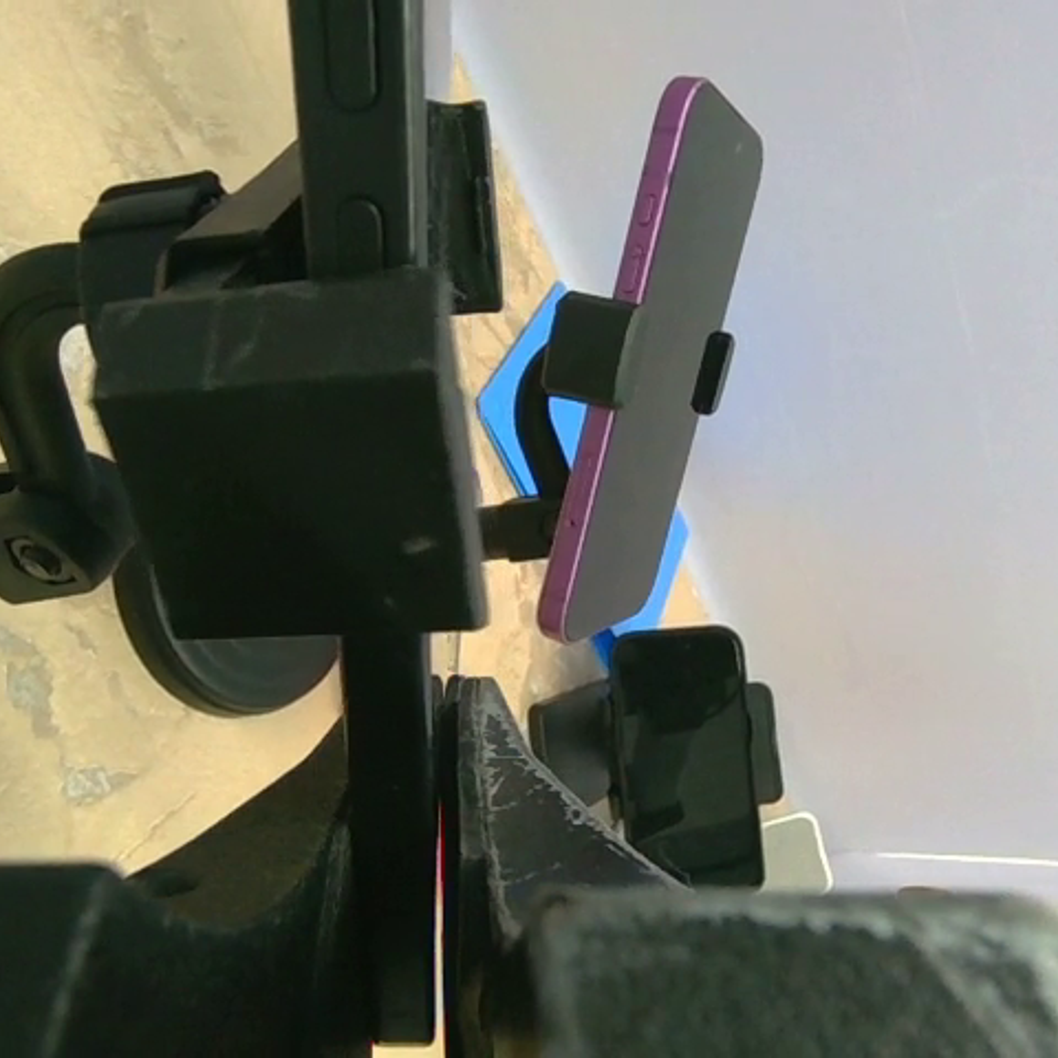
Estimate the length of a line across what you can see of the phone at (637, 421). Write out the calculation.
True size ≈ 14.4 cm
Edge pixels: (582, 639), (721, 96)
Apparent size = √((721 − 582)² + (639 − 96)²) = 561 px
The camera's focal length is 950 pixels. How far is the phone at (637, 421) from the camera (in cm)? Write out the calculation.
Distance = focal length × true size ÷ apparent size = 950 × 14.4 ÷ 561 = 24.4 cm
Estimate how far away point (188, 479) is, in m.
0.072
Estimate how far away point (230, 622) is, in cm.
8.1
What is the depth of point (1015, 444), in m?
0.639
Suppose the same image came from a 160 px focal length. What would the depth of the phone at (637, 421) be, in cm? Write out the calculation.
Distance = focal length × true size ÷ apparent size = 160 × 14.4 ÷ 561 = 4.1 cm
